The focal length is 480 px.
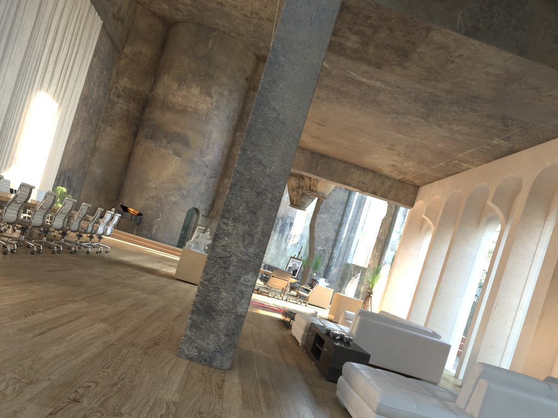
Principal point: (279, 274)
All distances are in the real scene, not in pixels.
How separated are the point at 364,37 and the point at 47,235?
32.0 ft

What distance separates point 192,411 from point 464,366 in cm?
664

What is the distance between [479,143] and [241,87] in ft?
66.3

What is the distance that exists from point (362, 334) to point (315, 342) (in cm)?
99

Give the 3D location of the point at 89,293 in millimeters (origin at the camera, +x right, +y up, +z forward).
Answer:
(-2211, -227, 5591)

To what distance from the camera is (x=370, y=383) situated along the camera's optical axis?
11.0 ft

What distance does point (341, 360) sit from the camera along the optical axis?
4.73m

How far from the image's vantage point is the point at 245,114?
87.3 ft

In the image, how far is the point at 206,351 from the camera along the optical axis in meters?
3.94

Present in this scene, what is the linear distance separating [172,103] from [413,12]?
22458mm

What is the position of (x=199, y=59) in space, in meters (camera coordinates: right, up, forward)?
(-4.03, 10.92, 24.34)

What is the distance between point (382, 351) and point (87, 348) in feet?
13.7

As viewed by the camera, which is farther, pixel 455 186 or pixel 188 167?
pixel 188 167

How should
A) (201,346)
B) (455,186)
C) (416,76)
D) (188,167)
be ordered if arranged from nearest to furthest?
(201,346) → (416,76) → (455,186) → (188,167)

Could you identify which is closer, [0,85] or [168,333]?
[168,333]

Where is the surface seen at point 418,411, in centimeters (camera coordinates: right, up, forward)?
(91, -89, 311)

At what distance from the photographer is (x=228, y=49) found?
2465cm

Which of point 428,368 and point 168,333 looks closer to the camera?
point 168,333

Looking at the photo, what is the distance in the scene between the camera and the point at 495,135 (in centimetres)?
736

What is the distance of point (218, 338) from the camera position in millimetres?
3941

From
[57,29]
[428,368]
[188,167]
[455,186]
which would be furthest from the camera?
[188,167]

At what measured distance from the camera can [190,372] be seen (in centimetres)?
357

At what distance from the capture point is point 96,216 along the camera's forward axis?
10318mm
